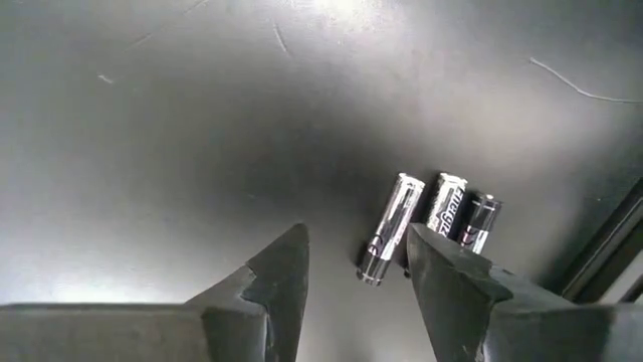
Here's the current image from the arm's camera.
### if the hand moves 0.046 m straight ahead, does it still fall short of the slim battery at <409, 186>
Nope.

### Sideways distance, fingertips to the slim battery at <409, 186>? Answer in m. Leave out the unit. Positive means right.
0.023

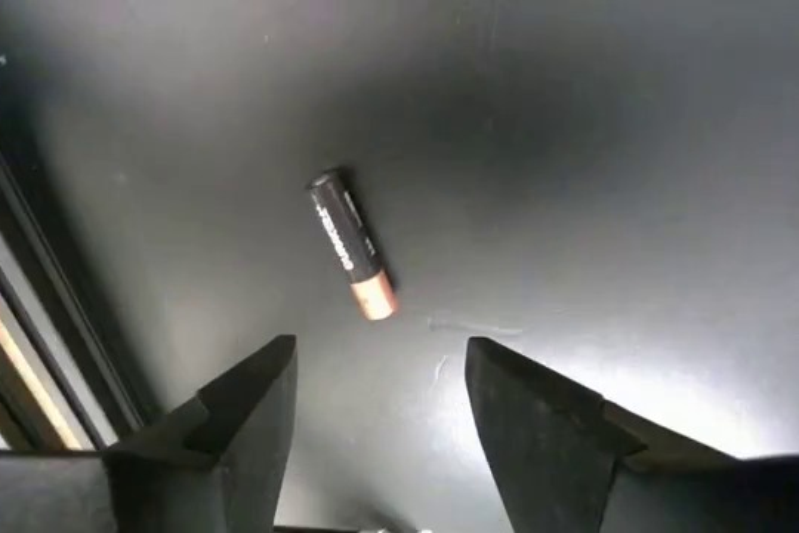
### if the hand moves 0.061 m straight ahead, does it still fall short of the slim battery at <335, 206>
Nope.

### Sideways distance, fingertips to the slim battery at <335, 206>? Answer in m. Leave out the unit. Use signs: + is right.
-0.011

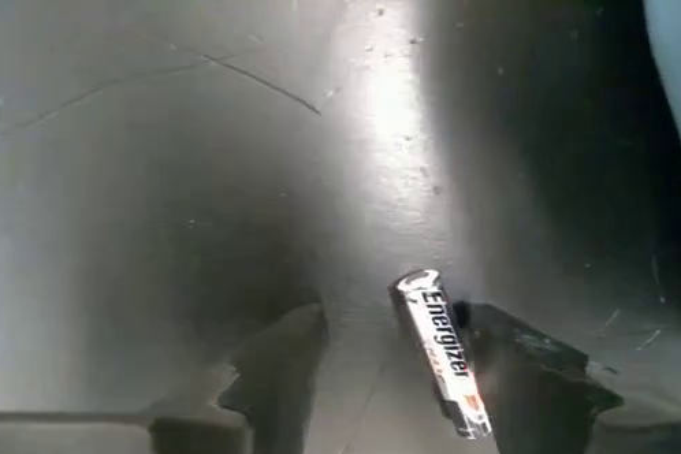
### Sideways distance, fingertips to the slim battery at <420, 300>? Answer in m. Leave out the unit. Positive means right.
0.007

